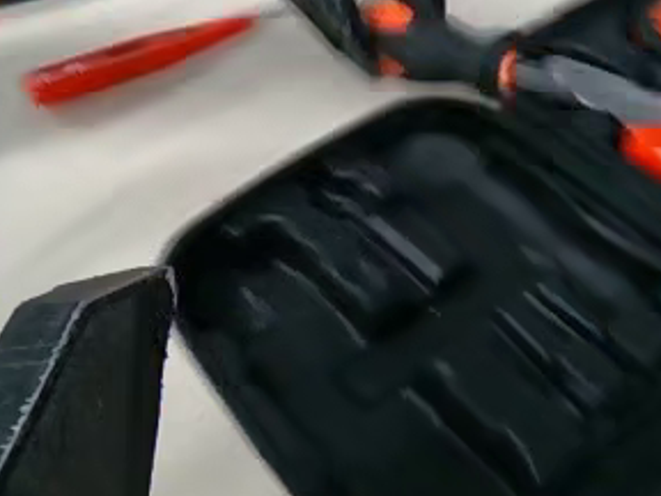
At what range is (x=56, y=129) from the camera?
37.9cm

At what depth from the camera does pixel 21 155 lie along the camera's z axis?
371 millimetres

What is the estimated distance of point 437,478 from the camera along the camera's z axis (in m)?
0.238

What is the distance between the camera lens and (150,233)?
33.2 centimetres

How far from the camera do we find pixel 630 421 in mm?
239

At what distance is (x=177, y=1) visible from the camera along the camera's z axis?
1.428 feet

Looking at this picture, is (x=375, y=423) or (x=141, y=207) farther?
(x=141, y=207)

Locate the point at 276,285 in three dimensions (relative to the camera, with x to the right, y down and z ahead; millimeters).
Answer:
(-17, 12, 292)

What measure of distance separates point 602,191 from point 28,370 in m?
0.249

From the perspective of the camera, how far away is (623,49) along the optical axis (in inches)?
13.40

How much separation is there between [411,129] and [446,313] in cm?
8.0

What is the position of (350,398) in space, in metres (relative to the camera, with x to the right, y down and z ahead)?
(0.006, 0.043, 0.259)

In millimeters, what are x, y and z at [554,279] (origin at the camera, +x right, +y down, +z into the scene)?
(69, 9, 275)

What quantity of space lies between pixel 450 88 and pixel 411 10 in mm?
35

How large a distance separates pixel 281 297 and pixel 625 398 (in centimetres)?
10.9

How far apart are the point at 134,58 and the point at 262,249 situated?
132 mm

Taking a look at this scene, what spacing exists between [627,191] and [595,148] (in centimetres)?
2.3

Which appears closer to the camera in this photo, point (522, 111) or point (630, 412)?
point (630, 412)

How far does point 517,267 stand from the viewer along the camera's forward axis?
0.280 m

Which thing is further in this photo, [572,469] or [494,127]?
[494,127]

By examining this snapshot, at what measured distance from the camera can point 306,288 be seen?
0.949 ft
